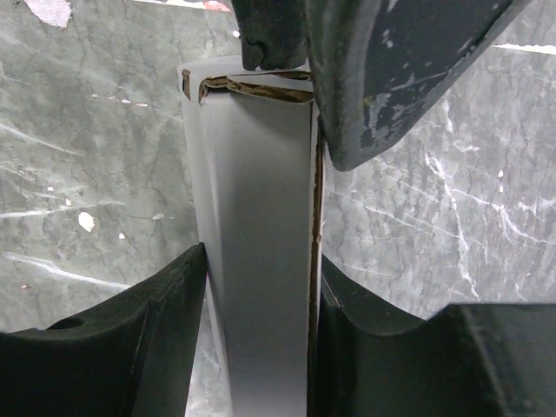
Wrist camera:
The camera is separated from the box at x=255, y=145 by 9.1 cm.
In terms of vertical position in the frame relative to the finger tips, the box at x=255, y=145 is further up.
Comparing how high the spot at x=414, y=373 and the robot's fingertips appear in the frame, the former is lower.
